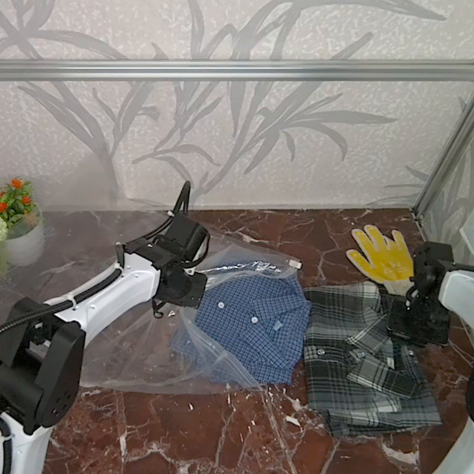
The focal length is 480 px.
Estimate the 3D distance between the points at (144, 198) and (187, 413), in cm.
56.2
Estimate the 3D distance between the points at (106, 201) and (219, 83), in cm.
42.3
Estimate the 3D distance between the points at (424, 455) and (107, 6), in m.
0.99
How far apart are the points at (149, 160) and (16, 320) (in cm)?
72.4
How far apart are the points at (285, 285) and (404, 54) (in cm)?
52.4
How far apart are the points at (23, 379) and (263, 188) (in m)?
0.86
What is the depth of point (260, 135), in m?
1.11
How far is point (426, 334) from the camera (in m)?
0.85
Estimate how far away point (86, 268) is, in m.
1.12
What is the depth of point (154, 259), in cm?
68.8
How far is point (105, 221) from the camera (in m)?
1.21
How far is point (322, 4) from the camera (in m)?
0.89
